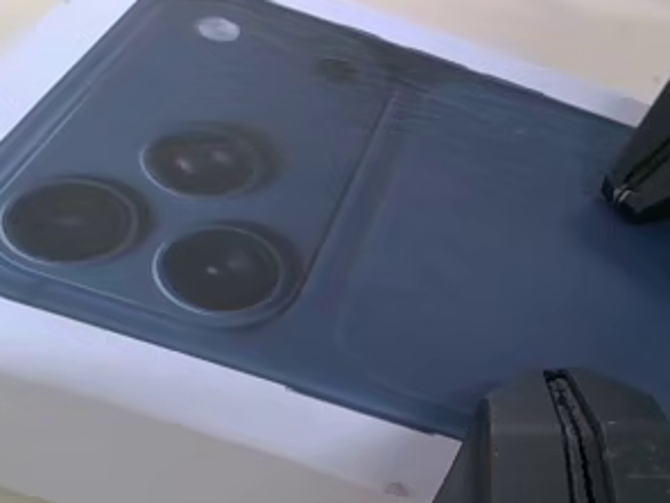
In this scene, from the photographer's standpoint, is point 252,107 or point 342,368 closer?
point 342,368

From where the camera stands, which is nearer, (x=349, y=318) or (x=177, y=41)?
(x=349, y=318)

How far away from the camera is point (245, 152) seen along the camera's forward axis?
0.430ft

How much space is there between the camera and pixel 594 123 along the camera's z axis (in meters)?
0.148

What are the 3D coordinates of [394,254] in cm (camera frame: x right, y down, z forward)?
(0.8, 0.1, 12.0)

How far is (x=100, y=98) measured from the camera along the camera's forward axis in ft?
0.441

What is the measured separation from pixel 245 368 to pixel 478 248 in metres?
0.039

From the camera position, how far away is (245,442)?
9.7 cm

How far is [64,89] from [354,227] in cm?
4.6

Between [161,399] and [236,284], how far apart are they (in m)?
0.019

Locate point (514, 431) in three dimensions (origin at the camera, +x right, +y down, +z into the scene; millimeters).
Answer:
(15, 15, 74)

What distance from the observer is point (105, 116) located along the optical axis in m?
0.132

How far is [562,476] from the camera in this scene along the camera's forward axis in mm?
68

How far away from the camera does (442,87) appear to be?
5.94 inches

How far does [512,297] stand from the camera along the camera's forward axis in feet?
0.385

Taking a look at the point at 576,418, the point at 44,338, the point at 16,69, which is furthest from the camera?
the point at 16,69

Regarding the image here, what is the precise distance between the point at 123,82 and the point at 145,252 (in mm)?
35

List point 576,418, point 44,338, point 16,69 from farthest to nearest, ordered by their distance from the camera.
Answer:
point 16,69, point 44,338, point 576,418

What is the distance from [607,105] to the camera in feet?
0.501

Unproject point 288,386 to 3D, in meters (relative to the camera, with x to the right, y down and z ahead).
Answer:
(-0.005, 0.015, 0.102)
